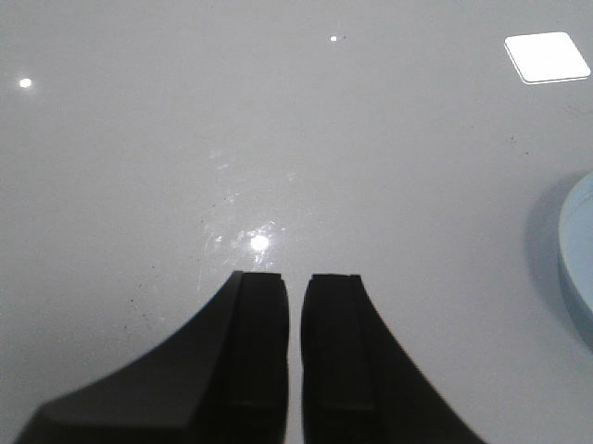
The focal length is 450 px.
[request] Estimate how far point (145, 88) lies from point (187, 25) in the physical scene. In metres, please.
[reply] 0.106 m.
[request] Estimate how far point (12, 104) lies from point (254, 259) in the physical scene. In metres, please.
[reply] 0.313 m.
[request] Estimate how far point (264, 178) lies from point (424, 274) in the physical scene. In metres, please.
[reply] 0.155 m.
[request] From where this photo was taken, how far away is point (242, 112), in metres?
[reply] 0.443 m.
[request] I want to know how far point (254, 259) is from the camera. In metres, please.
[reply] 0.354 m.
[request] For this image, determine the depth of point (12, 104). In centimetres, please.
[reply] 46.5 cm.
